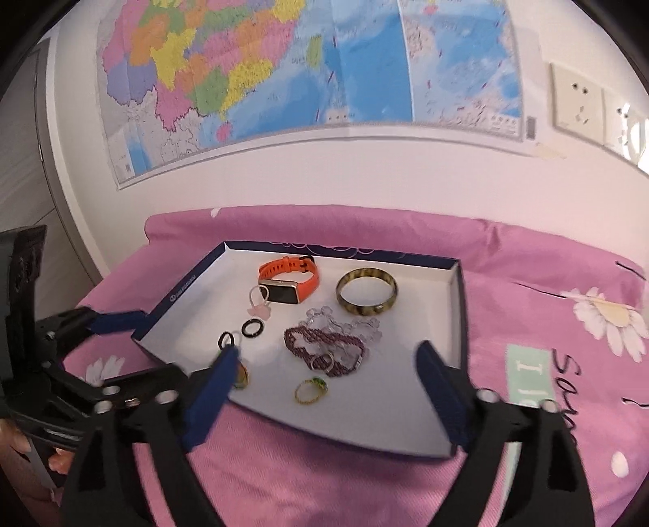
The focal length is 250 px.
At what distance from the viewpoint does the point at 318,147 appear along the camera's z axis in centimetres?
29.1

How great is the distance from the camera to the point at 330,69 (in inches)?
8.45

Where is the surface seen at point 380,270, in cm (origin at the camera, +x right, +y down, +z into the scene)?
(5.7, -1.0, 25.5)

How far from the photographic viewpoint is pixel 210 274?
30.0cm

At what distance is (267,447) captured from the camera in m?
0.141

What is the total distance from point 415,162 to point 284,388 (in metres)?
0.275

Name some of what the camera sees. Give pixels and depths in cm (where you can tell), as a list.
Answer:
- silver ring (323,362)
- map (308,81): 23.3 cm
- bedspread (568,324)
- orange watch (288,280)
- black ring (252,327)
- tortoiseshell bangle (367,291)

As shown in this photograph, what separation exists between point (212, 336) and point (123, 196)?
65.4 centimetres

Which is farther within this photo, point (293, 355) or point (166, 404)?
point (293, 355)

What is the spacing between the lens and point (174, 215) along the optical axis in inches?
17.94

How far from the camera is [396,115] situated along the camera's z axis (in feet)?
0.755

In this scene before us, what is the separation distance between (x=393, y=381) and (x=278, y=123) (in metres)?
0.329

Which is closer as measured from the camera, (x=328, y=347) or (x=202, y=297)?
(x=328, y=347)

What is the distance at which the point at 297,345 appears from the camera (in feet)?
0.681

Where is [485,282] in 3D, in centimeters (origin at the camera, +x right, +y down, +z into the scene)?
(16.8, 0.2, 22.4)

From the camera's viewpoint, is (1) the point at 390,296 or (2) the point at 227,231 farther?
(2) the point at 227,231

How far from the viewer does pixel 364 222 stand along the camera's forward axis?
1.021 ft

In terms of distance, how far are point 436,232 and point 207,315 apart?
0.284m
